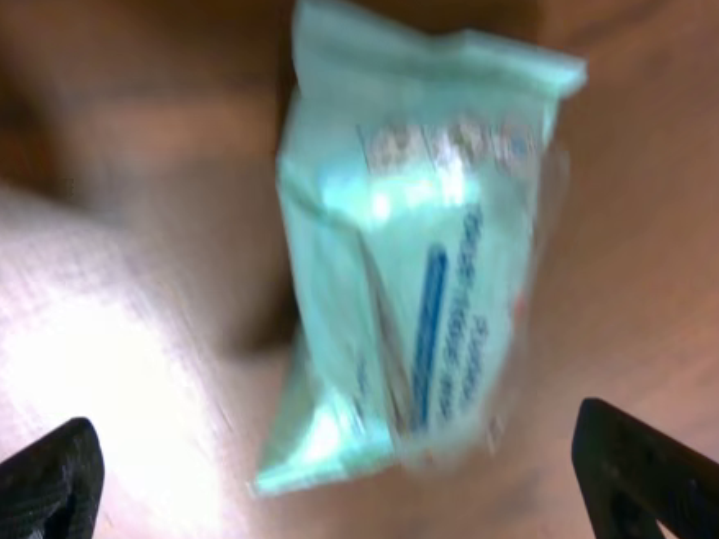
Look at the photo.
**Question:** What is the direct line distance between the spot at pixel (464, 20) and the spot at pixel (673, 262)? (in cm) Round it. Digits only.
**Answer:** 16

**Question:** What is the direct line distance between the spot at pixel (585, 102) and the spot at pixel (659, 518)? (in cm) Round it. Digits only.
**Answer:** 14

**Question:** What is the direct line distance between the spot at pixel (22, 271) and the spot at pixel (626, 210)? (in cm) Round it. Digits only.
**Answer:** 21

**Question:** How far is the spot at pixel (585, 102) from me, looking through this camera? (in cm) Round it. Digits only.
**Answer:** 18

**Question:** Now determine: the spot at pixel (22, 271) or the spot at pixel (673, 262), which is farther from the camera?
**Answer:** spot at pixel (673, 262)

**Question:** From the camera, how far is the spot at pixel (177, 210)? (in cm) Round it. Digits only.
**Answer:** 13

**Question:** Estimate the camera's range to the spot at pixel (464, 20). (in cm) Round it. Digits only.
**Answer:** 15

